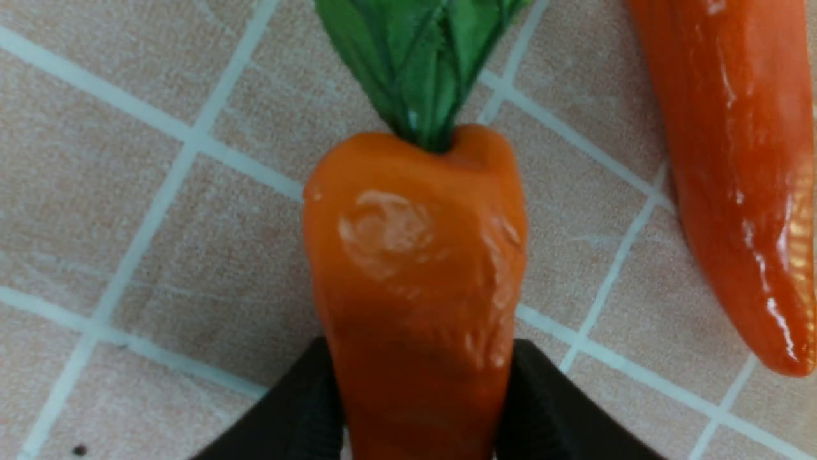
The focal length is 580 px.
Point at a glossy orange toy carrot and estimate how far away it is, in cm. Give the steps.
Pixel: (415, 225)
Opposite edges: (303, 229), (526, 229)
Size in pixels = 526 - 303 = 223 px
Actual size: about 3.6 cm
Depth = focal length * actual size / size in pixels = 580 * 3.6 / 223 = 9.4 cm
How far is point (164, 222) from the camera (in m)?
0.109
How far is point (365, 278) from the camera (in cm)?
8.7
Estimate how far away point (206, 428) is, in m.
0.117
